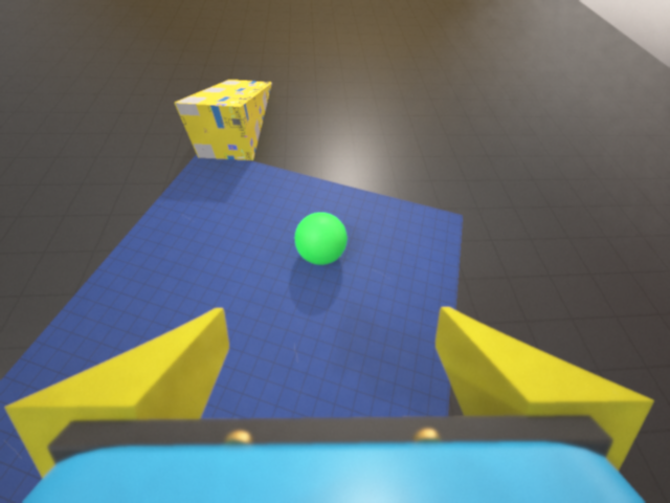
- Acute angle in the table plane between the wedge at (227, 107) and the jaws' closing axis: 89°
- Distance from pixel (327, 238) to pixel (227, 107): 14.8 cm
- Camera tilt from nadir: 32°
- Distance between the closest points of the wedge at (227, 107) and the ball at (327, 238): 11.0 cm
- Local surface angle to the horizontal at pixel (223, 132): 90°
